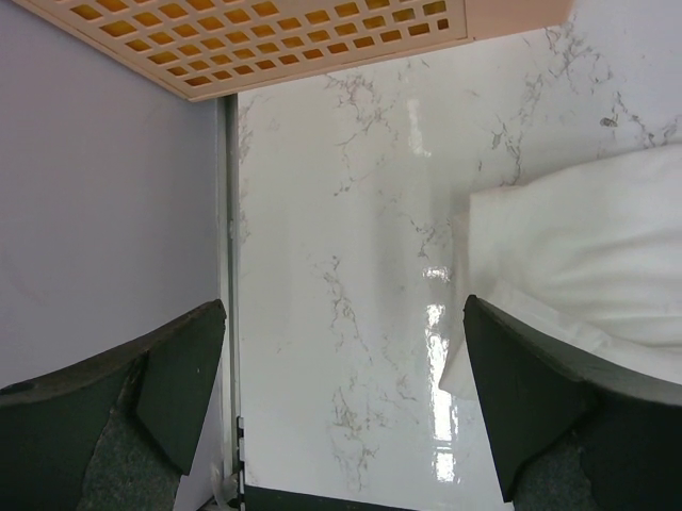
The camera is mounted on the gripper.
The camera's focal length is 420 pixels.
Between the point at (x=394, y=32) and the point at (x=160, y=245), the more distant from the lens is the point at (x=160, y=245).
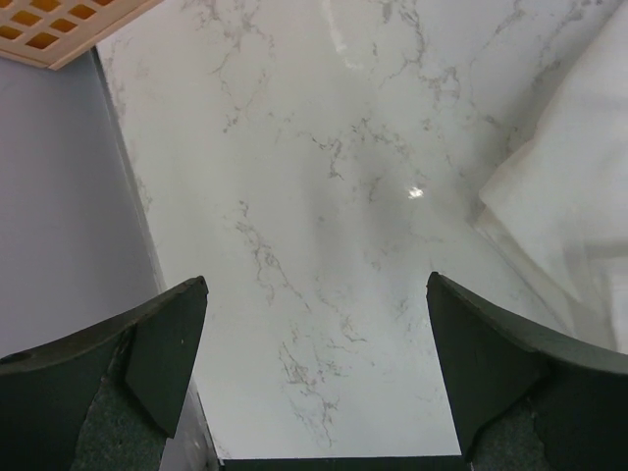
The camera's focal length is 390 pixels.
Between the point at (x=384, y=78) and the point at (x=353, y=421), the more distant from the lens is the point at (x=353, y=421).
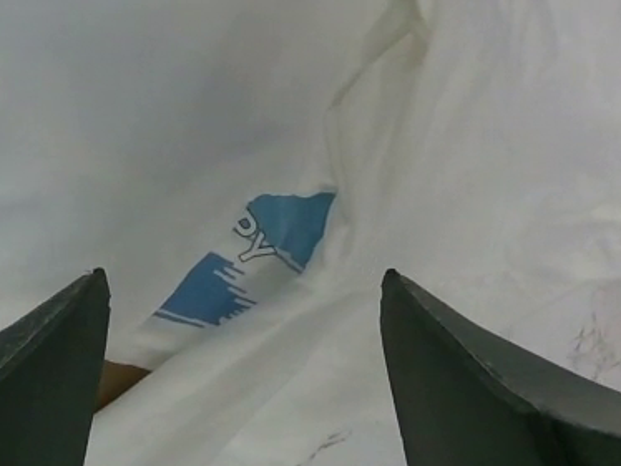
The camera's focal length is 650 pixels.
Between the point at (x=75, y=9) and the point at (x=562, y=24), the more distant from the lens is the point at (x=562, y=24).
